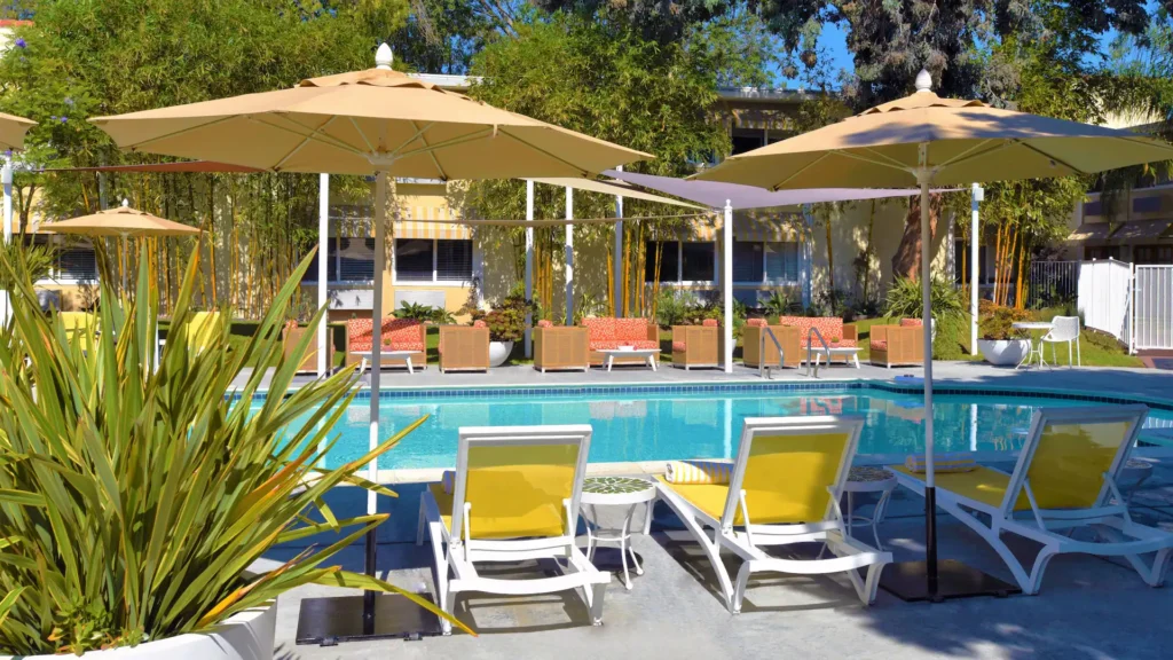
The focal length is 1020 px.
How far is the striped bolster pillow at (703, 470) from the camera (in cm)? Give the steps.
Endpoints: (664, 472), (731, 472)
Physical size ~ 35.8 cm
Apparent size = 731 - 664 = 67 px
Depth = focal length * physical size / apparent size = 1020 * 35.8 / 67 = 545.0 cm
